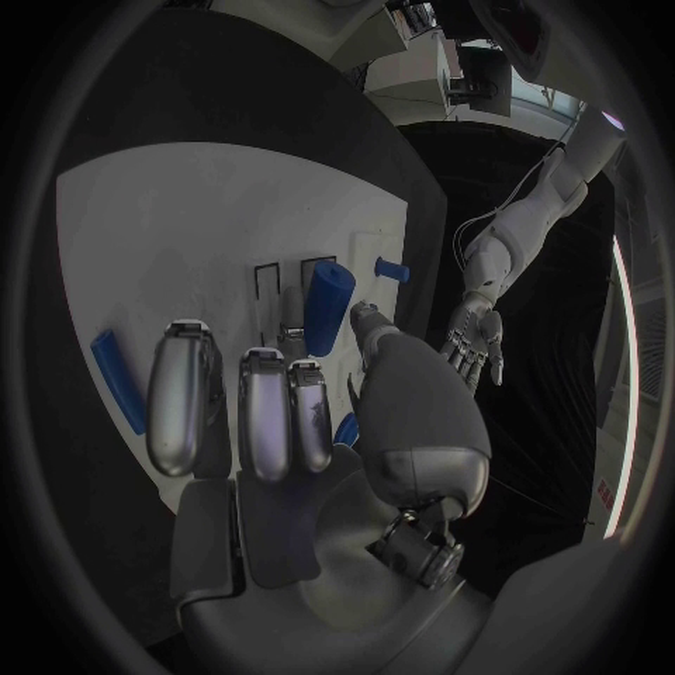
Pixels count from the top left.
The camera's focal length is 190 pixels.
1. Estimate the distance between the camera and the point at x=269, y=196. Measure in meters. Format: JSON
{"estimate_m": 0.11}
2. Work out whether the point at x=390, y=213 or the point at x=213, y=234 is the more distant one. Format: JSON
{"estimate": "point at x=390, y=213"}
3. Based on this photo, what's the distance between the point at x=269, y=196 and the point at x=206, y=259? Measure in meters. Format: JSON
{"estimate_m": 0.06}
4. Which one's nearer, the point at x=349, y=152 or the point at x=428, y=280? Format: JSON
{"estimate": "point at x=349, y=152"}
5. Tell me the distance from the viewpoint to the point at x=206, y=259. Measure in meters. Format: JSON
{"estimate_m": 0.10}
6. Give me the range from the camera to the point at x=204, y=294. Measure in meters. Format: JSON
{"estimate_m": 0.10}
